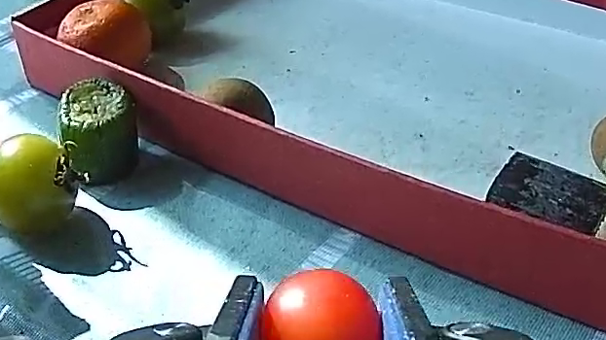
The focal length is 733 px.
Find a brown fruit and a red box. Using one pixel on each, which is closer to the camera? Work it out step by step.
Brown fruit: at (235, 99), depth ~ 26.2 cm
Red box: at (377, 222), depth ~ 22.4 cm
Depths: 22.4 < 26.2
Answer: red box
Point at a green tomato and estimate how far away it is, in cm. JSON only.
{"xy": [26, 181], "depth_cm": 22.7}
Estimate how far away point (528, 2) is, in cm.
35.9
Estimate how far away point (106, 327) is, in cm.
20.0
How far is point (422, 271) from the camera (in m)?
0.219
